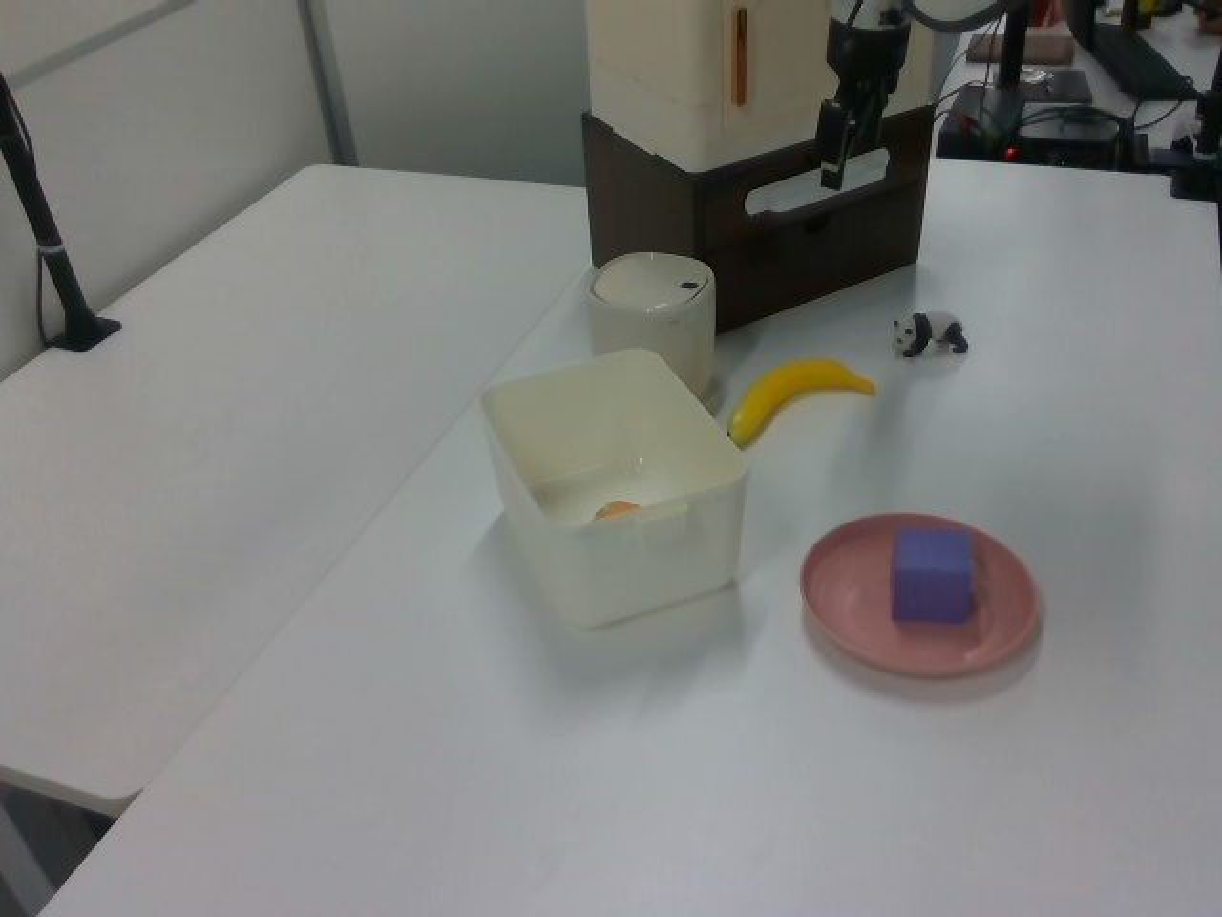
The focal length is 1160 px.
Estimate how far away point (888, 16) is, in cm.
103.2
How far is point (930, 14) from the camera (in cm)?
91.5
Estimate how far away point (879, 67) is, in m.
1.078
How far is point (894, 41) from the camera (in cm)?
106.1
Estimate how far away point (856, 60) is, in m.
1.075
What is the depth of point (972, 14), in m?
0.905
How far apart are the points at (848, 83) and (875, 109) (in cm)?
11.1
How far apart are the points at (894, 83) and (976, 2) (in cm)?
29.5
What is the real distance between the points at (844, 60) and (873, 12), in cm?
6.0
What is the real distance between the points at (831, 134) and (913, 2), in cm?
19.7
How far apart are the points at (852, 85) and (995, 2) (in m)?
0.212
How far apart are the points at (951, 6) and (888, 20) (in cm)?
14.0
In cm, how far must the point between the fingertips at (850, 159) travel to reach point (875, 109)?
5.6
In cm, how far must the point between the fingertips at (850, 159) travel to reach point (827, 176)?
5.6
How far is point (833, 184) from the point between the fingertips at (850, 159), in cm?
5.7
